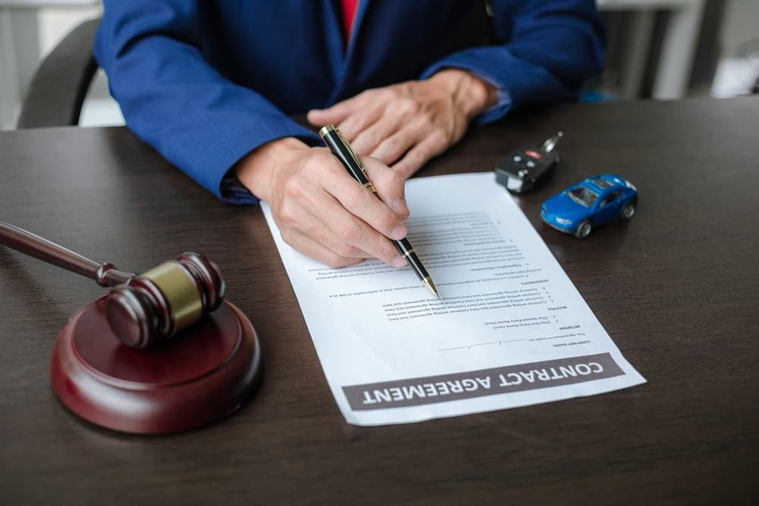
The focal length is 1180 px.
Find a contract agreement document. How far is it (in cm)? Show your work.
Position in the image: (459, 331)
Edge pixels: (298, 300), (605, 331)
Apparent size = sqrt((605 - 298)^2 + (331 - 300)^2) = 309 px
Actual size ≈ 21.2 cm
Distance from the camera = focal length * actual size / apparent size = 1180 * 21.2 / 309 = 81.0 cm
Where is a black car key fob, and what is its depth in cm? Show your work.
Position in the image: (528, 166)
Edge pixels: (500, 183), (563, 135)
Apparent size = sqrt((563 - 500)^2 + (183 - 135)^2) = 79 px
Actual size ≈ 6.6 cm
Distance from the camera = focal length * actual size / apparent size = 1180 * 6.6 / 79 = 98.6 cm
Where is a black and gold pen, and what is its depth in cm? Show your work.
Position in the image: (363, 179)
Edge pixels: (326, 126), (437, 296)
Apparent size = sqrt((437 - 326)^2 + (296 - 126)^2) = 203 px
Actual size ≈ 14.9 cm
Distance from the camera = focal length * actual size / apparent size = 1180 * 14.9 / 203 = 86.6 cm
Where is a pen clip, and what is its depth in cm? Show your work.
Position in the image: (351, 151)
Edge pixels: (335, 127), (366, 174)
Apparent size = sqrt((366 - 335)^2 + (174 - 127)^2) = 56 px
Actual size ≈ 4.2 cm
Distance from the camera = focal length * actual size / apparent size = 1180 * 4.2 / 56 = 88.5 cm
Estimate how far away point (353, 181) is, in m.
0.844
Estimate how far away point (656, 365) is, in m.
0.779
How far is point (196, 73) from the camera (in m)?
0.995
